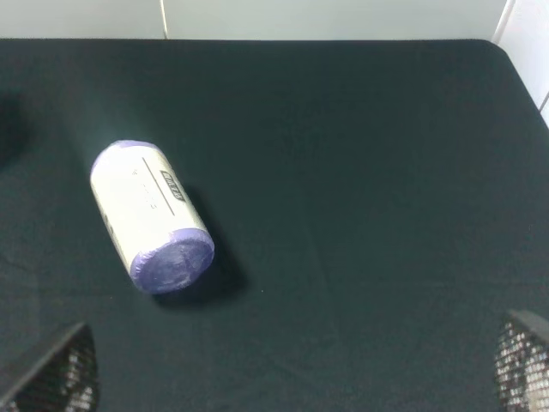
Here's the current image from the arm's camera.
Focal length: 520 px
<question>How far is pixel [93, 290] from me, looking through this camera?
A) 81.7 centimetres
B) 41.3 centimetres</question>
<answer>B</answer>
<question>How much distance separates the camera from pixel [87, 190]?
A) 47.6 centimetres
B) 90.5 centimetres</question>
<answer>A</answer>
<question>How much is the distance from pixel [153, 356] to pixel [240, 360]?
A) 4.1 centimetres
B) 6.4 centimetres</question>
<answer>B</answer>
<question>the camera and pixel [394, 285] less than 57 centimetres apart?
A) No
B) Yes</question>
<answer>B</answer>
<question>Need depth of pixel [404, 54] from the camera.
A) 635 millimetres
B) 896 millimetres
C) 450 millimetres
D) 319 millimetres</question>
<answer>A</answer>
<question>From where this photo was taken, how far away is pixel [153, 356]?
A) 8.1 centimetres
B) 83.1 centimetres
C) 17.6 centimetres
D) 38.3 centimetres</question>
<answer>D</answer>
